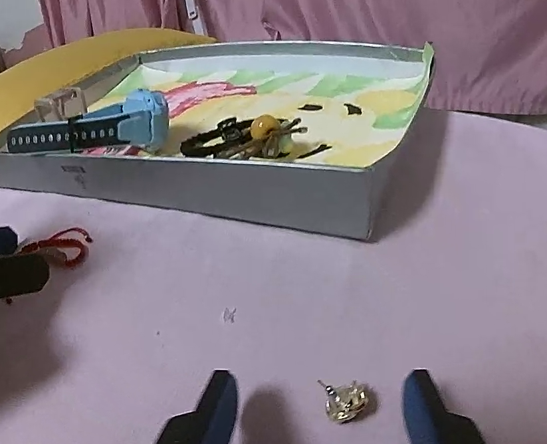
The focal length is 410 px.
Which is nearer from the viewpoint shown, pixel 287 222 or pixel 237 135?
pixel 287 222

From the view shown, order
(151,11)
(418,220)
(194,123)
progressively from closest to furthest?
(418,220)
(194,123)
(151,11)

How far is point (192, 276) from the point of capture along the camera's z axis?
0.592 ft

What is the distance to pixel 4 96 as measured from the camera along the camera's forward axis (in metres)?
0.598

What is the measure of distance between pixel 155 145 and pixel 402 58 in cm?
23.3

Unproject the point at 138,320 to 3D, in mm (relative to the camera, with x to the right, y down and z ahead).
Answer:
(-58, 40, 163)

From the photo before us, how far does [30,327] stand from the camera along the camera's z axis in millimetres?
168

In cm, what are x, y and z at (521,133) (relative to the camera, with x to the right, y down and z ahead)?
(18.3, -7.3, 26.2)

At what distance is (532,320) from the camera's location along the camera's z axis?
0.136 m

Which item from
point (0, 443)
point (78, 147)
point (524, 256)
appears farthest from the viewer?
point (78, 147)

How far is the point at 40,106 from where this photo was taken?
0.300m

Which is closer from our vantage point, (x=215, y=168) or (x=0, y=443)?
(x=0, y=443)

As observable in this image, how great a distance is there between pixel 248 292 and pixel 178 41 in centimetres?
87.9

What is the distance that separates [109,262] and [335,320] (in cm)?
11.8

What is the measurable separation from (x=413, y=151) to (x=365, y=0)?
1.169 m

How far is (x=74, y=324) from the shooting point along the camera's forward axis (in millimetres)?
166

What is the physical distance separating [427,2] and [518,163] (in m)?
1.122

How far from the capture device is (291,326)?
0.152 m

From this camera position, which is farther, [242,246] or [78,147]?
[78,147]

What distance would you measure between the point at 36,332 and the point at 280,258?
122 millimetres

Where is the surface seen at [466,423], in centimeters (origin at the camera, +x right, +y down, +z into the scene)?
(4.5, 4.7, 8.0)

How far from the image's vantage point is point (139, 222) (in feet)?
0.719

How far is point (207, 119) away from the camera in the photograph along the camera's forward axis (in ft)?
1.036
